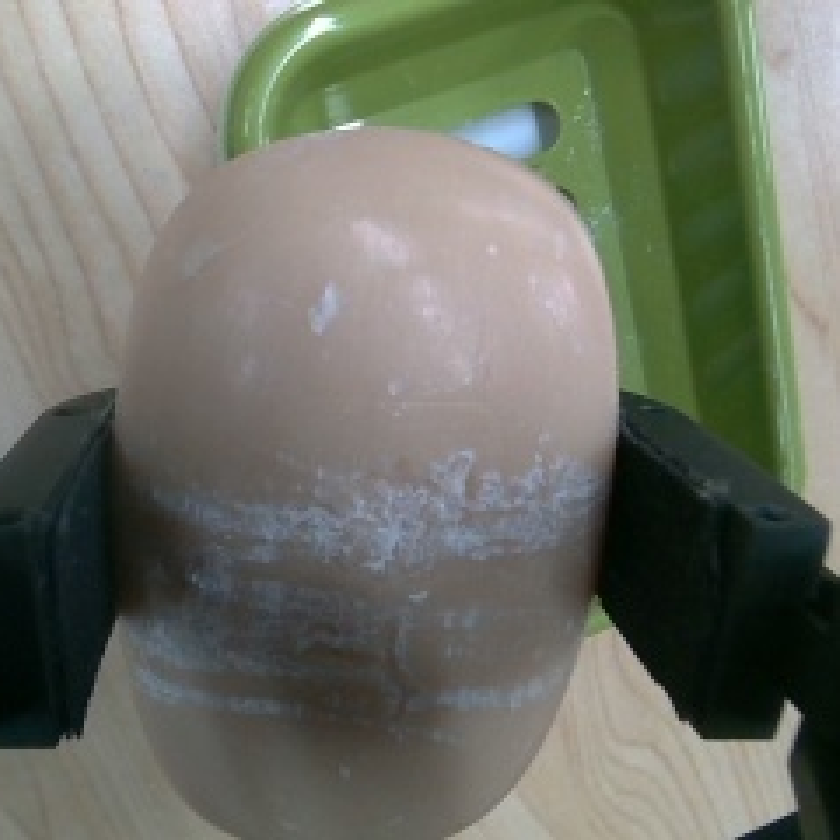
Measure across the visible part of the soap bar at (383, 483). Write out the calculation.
True size ~ 5.3 cm
Opposite edges: (113, 483), (607, 483)
Size in the image = 607 - 113 = 494 px
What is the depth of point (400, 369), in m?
0.069
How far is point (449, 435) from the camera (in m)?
0.071
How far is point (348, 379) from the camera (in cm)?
6.9
